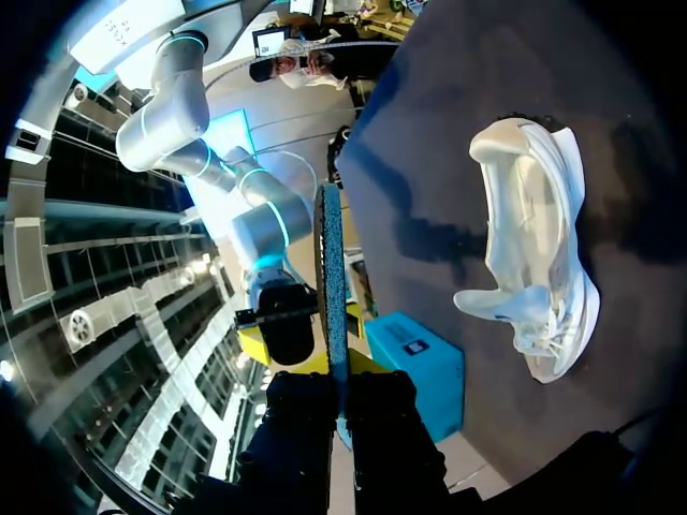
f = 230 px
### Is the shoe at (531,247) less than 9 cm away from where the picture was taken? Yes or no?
no

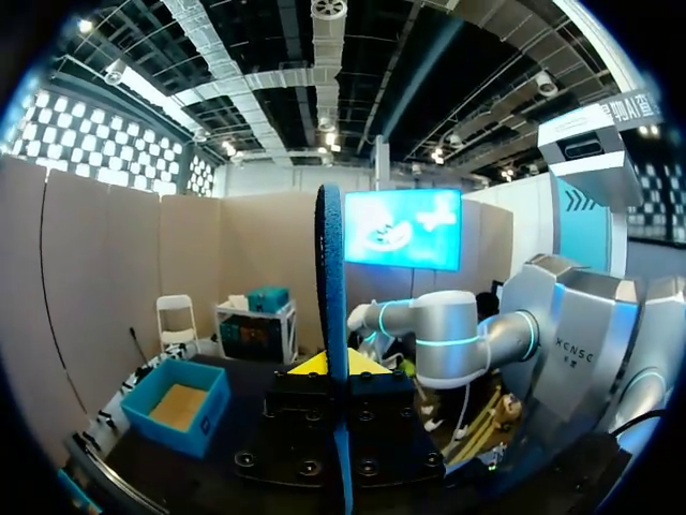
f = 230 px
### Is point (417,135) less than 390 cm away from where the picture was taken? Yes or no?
no

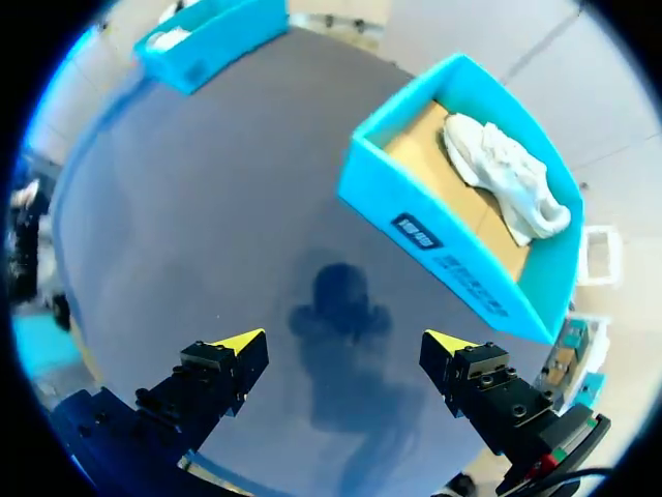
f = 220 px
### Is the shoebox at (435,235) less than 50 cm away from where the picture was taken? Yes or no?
yes

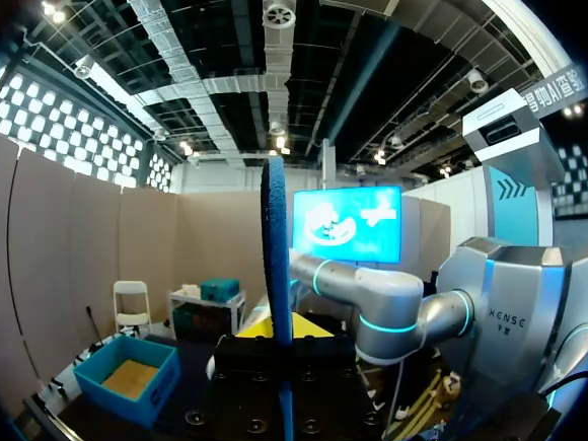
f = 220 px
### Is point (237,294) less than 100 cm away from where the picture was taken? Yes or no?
no

